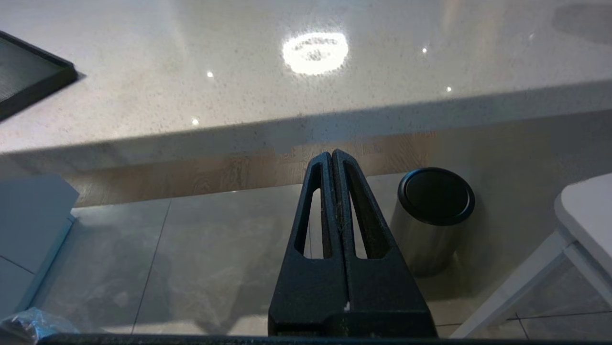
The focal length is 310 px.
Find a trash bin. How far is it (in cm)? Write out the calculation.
Pixel: (434, 205)
Opposite edges: (395, 207), (459, 235)
Apparent span = √((459 − 395)² + (235 − 207)²) = 70 px
Actual span ≈ 18.4 cm
Distance from the camera = focal length × actual span / apparent span = 310 × 18.4 / 70 = 81.5 cm
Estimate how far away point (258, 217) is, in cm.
119.1
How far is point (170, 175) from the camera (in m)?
1.39
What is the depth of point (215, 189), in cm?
130.8
